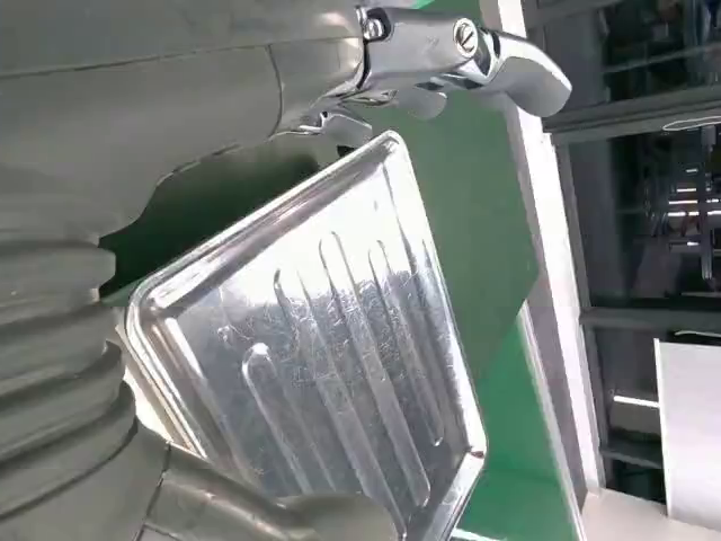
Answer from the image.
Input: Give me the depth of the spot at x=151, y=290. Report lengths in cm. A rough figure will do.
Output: 21 centimeters
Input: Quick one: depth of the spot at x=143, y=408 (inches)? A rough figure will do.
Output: 8 inches
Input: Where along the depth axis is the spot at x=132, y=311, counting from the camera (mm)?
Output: 203 millimeters
